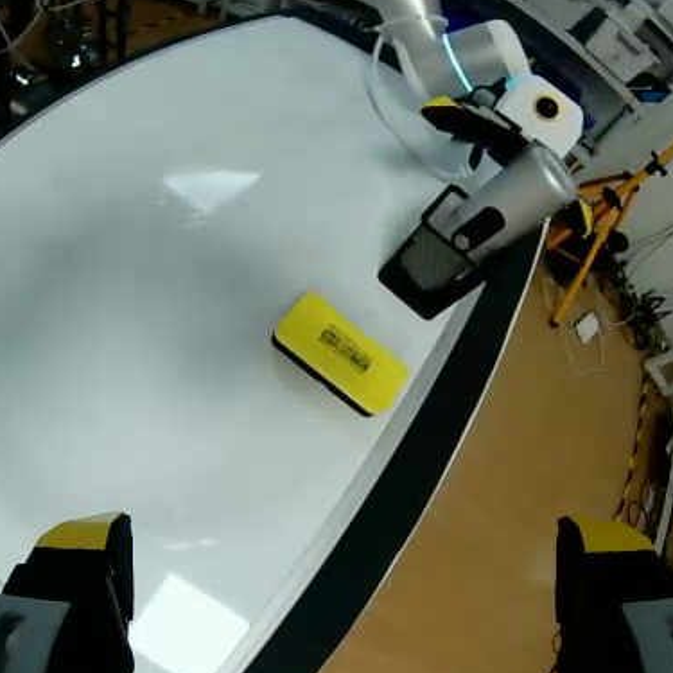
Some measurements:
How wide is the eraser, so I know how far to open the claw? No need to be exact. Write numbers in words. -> Five centimetres
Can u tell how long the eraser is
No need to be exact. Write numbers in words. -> Eleven centimetres
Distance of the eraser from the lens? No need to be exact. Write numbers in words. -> Thirty centimetres
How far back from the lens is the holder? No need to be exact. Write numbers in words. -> Thirty-three centimetres
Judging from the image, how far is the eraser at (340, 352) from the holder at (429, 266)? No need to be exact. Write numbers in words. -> Eleven centimetres
